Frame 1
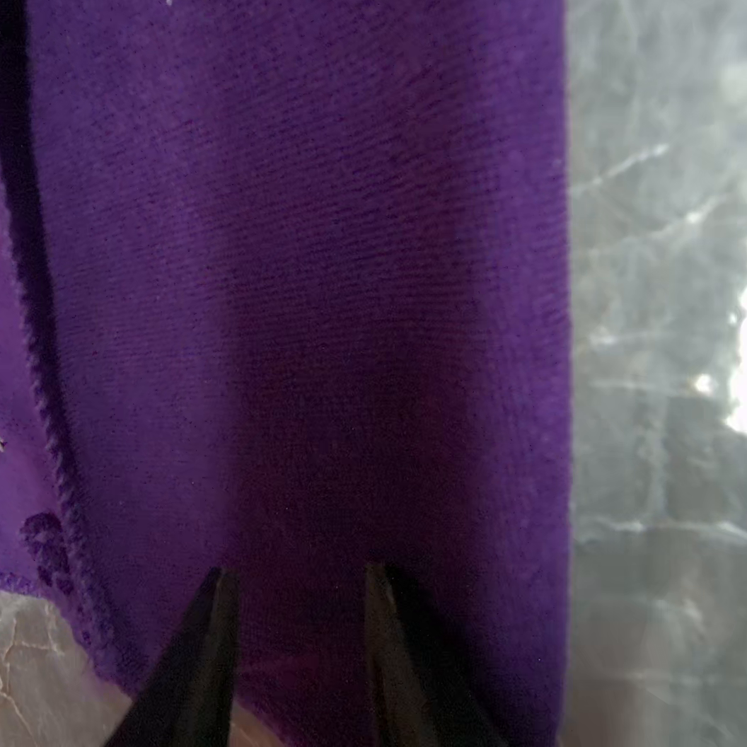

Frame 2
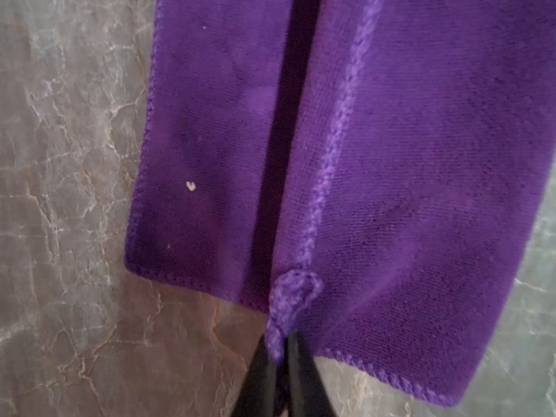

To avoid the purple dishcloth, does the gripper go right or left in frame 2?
left
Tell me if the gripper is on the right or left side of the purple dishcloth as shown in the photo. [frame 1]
right
